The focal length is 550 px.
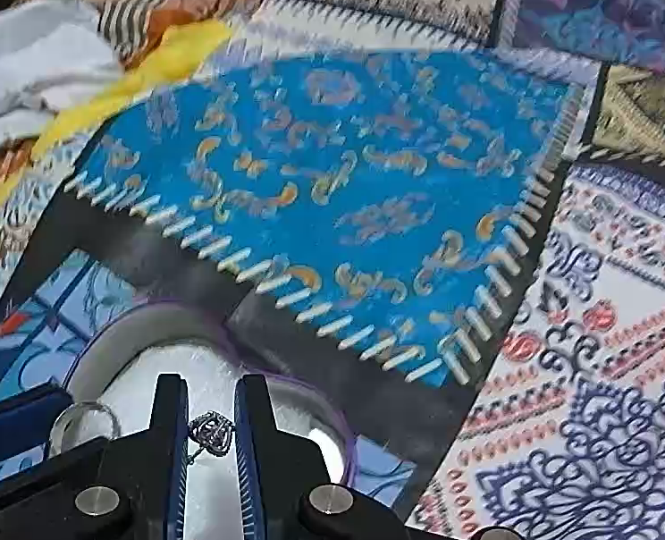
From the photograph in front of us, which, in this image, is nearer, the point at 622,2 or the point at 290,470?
the point at 290,470

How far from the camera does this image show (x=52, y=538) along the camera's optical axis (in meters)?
0.06

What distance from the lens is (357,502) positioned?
0.08 meters

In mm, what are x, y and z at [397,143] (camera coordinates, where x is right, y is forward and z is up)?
(34, 274, 63)

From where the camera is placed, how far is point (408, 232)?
0.789 ft

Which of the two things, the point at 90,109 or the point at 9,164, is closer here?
the point at 90,109

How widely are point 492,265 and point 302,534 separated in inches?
6.68

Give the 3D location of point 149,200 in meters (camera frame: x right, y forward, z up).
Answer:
(-0.083, 0.241, 0.032)

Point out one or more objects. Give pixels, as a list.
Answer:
- small silver pendant (212,434)

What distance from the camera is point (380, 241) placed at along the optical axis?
0.24 meters

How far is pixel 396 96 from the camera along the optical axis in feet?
0.99

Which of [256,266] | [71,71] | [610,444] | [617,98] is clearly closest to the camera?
[610,444]

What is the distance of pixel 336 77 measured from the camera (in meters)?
0.30

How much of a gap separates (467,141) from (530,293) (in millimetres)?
95

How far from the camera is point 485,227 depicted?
235 millimetres

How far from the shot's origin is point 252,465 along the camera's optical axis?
0.09 metres

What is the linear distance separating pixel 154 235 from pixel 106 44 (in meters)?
0.62

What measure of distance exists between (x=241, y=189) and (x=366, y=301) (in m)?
0.08
